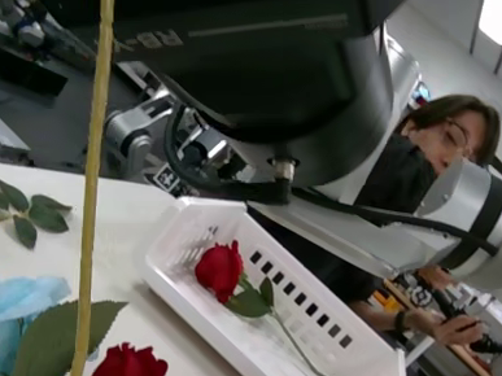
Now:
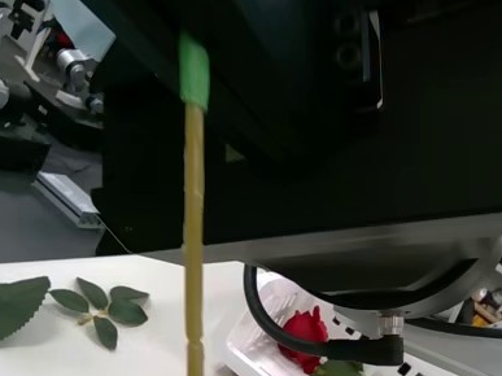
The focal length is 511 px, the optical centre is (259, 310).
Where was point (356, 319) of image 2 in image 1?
[258, 165]
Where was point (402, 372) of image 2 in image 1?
[309, 312]
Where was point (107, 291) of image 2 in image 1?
[28, 196]
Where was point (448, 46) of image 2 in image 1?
out of view
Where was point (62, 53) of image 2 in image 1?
out of view
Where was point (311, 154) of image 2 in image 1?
out of view
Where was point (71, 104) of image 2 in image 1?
out of view
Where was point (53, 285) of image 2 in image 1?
out of view
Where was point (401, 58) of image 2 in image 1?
out of view
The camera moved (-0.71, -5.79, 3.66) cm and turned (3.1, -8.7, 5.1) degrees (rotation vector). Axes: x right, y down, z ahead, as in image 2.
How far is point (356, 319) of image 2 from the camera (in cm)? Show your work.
In image 1: (258, 165)
Lens distortion: small
With the camera's turn undone = (258, 165) rotated by (-3.1, 8.7, -5.1) degrees = (324, 190)
Shift in y = 190 - 319 = -129 px
Pixels from centre = 190 - 310 = -120 px
Depth = (focal length × move down - pixels from centre × move ahead) / shift = (511 × (-5.79) - (-120) × 3.66) / (-129) = (-2958.69 - (-439.2)) / (-129) = -2519.49 / (-129) = 19.5 cm
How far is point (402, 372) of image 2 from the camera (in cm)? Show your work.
In image 1: (309, 312)
Lens distortion: small
With the camera's turn undone = (309, 312) rotated by (-3.1, 8.7, -5.1) degrees = (390, 332)
Shift in y = 332 - 372 = -40 px
Pixels from centre = 332 - 310 = 22 px
Depth = (focal length × move down - pixels from centre × move ahead) / shift = (511 × (-5.79) - 22 × 3.66) / (-40) = (-2958.69 - 80.52) / (-40) = -3039.21 / (-40) = 76.0 cm
